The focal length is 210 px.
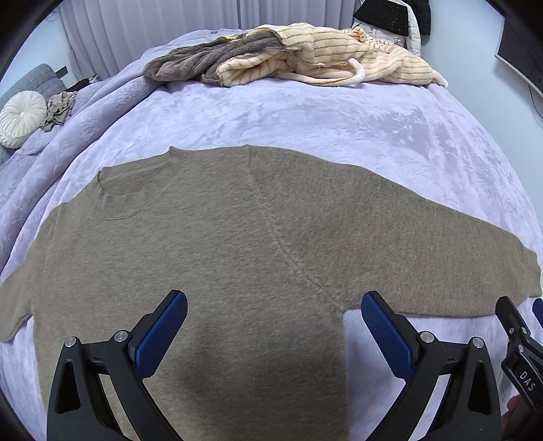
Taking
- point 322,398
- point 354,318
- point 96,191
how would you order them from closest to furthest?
point 322,398, point 354,318, point 96,191

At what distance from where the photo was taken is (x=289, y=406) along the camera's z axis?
115 mm

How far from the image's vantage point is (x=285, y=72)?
342 millimetres

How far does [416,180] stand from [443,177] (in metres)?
0.060

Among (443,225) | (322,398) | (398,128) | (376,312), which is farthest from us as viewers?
(398,128)

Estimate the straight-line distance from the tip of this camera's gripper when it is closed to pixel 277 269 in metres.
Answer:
0.039

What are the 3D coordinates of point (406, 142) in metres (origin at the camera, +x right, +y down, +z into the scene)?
(0.193, -0.129, 0.240)

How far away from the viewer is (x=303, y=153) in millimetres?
219

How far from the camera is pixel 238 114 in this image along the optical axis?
0.858 feet

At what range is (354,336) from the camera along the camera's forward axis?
0.468ft

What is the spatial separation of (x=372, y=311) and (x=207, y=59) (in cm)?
49.0

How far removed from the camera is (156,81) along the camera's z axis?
1.252 ft

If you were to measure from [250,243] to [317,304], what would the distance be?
0.077m

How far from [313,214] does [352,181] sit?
0.186 ft

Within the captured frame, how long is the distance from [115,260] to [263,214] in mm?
171

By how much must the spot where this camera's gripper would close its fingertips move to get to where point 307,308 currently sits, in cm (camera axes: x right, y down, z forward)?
(2.7, 2.4, 2.1)

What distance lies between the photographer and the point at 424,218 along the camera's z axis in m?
0.185

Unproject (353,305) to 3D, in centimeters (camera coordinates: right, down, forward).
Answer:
(6.4, 5.9, 15.2)

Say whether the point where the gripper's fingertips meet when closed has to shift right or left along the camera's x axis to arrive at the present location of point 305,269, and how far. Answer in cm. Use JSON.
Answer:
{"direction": "right", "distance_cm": 2.6}

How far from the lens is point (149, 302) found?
0.162 metres

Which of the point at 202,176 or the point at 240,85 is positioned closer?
the point at 202,176

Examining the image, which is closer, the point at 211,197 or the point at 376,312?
the point at 376,312

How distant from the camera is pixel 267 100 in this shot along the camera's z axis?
268 millimetres

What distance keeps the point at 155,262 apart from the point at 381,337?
19.5 cm

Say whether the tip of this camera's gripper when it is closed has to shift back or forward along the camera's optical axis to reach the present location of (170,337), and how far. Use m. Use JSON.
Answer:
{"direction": "back", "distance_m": 0.047}

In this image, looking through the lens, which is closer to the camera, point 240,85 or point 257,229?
point 257,229

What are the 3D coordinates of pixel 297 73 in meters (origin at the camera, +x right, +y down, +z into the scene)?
(0.051, -0.330, 0.344)
